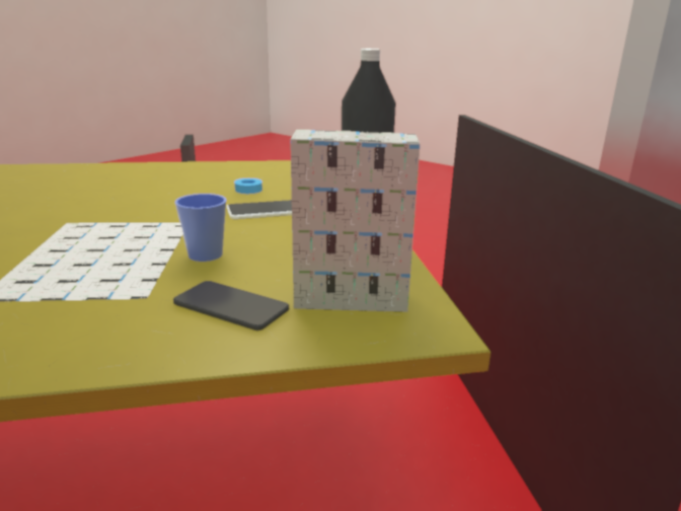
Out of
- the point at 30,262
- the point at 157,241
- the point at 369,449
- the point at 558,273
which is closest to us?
the point at 30,262

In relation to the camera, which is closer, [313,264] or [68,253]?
[313,264]

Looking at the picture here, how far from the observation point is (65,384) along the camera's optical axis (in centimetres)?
56.0

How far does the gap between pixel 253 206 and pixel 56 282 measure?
40.0cm

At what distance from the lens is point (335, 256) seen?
679mm

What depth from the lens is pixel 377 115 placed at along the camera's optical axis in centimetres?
83.0

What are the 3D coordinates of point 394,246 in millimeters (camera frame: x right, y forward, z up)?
(68, 671, 11)

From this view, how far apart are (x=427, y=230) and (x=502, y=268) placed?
149.8 cm

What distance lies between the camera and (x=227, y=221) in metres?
1.016

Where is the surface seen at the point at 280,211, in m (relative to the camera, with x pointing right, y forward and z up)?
(-0.115, 1.051, 0.085)

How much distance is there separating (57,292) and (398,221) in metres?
0.466

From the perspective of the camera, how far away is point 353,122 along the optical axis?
0.841 meters

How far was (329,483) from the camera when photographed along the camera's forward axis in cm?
123.9

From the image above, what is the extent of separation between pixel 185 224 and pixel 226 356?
0.283m

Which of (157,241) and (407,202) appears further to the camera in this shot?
(157,241)

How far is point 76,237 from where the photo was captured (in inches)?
36.50

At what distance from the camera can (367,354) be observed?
2.016 feet
